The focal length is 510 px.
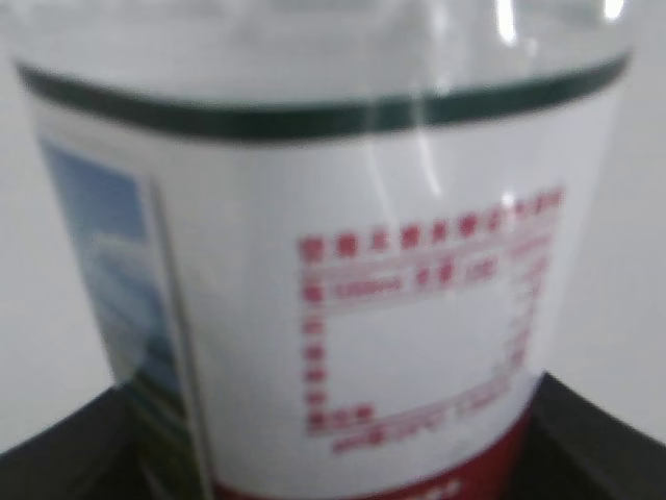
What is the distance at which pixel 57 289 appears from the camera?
365 mm

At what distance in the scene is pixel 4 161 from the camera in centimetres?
38.2

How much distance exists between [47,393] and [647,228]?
1.315 ft

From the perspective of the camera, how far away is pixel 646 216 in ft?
0.990

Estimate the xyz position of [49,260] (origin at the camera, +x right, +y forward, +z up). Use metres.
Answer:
(-0.206, 0.371, -0.022)

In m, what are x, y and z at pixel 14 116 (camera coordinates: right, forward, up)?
(-0.235, 0.377, 0.084)

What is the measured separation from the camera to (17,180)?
0.380 meters

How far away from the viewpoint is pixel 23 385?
0.356 metres

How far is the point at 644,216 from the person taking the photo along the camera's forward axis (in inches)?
11.89

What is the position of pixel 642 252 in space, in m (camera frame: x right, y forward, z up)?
(0.183, 0.307, -0.013)

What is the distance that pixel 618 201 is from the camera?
1.008 ft

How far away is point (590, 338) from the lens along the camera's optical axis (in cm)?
31.3

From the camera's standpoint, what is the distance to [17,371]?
1.176ft
